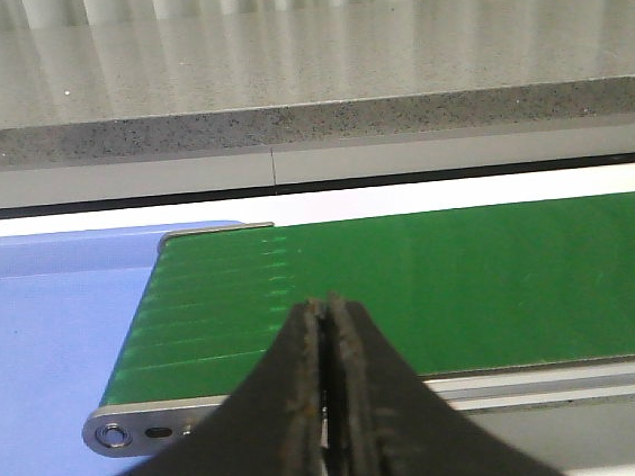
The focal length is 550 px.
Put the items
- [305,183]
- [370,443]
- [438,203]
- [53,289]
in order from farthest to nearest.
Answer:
[305,183] → [438,203] → [53,289] → [370,443]

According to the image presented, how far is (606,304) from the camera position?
0.28 m

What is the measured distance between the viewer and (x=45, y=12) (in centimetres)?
99.3

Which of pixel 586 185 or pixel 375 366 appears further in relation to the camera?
pixel 586 185

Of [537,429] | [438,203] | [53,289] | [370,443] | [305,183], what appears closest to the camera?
[370,443]

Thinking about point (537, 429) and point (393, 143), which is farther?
point (393, 143)

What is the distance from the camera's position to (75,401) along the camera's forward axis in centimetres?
34.3

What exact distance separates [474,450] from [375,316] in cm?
22.3

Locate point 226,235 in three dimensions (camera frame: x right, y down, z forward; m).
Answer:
(-0.061, -0.002, 0.369)

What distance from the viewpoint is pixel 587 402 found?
0.26m

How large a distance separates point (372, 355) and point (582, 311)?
224mm

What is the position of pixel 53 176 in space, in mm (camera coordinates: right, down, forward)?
(-260, -61, 549)

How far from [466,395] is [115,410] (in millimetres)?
156

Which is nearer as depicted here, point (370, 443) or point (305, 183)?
point (370, 443)

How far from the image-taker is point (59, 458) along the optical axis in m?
0.31

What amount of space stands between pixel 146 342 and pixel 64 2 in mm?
923

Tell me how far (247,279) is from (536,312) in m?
0.16

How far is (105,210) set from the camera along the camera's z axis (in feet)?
1.87

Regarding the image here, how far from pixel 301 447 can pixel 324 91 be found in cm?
51.2

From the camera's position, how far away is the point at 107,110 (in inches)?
21.47

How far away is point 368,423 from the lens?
74 millimetres

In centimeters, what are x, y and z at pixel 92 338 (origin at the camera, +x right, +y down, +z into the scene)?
(-15.6, 6.9, 39.2)

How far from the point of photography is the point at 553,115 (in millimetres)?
542
